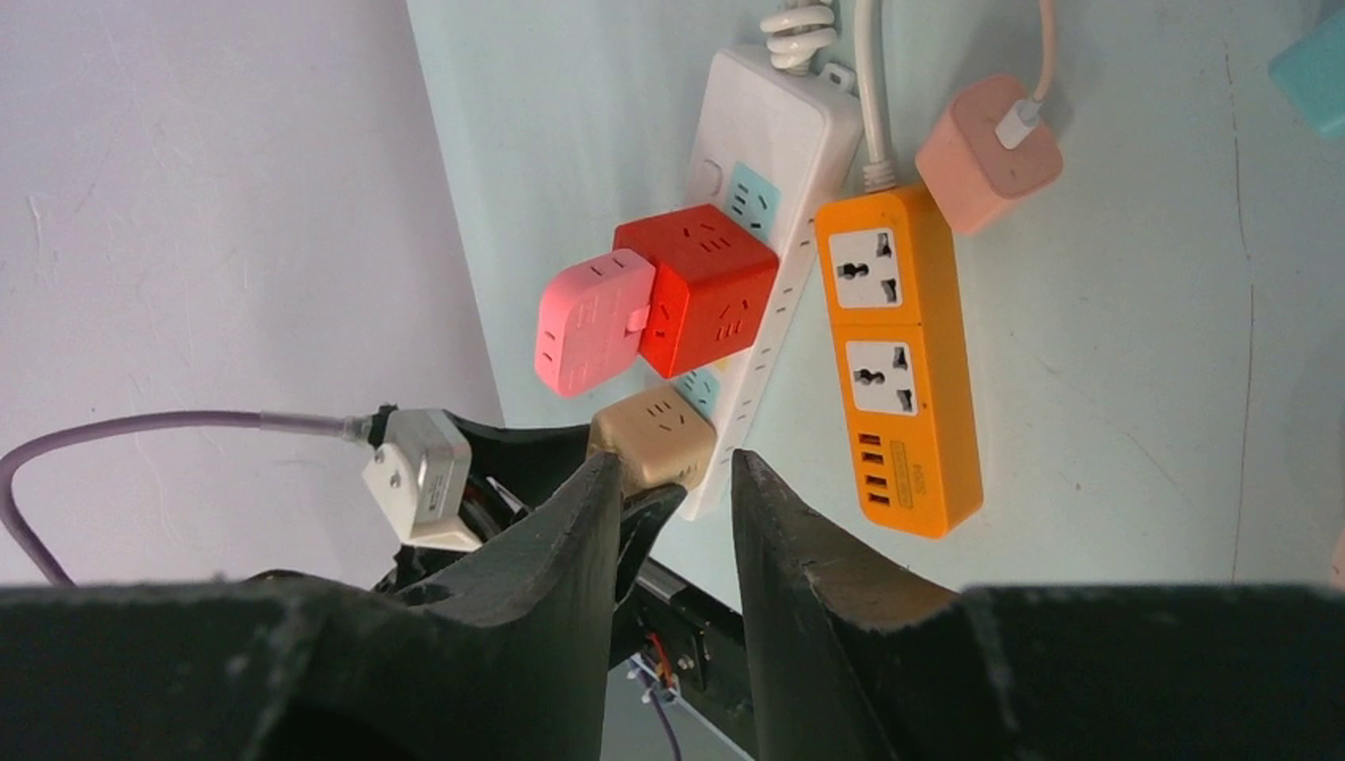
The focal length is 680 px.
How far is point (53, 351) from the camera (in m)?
0.594
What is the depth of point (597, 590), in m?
0.098
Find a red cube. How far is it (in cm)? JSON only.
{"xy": [700, 289], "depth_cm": 30.7}
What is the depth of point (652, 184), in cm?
44.3
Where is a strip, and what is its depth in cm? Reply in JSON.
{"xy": [795, 119], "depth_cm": 30.1}
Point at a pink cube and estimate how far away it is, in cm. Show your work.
Position in the image: (592, 322)
Endpoints: (581, 393), (602, 255)
Span in pixels = √((602 − 581)² + (393 − 255)²) = 140 px
Physical span ≈ 6.6 cm
Distance = focal length × physical span / span in pixels = 680 × 6.6 / 140 = 32.1 cm
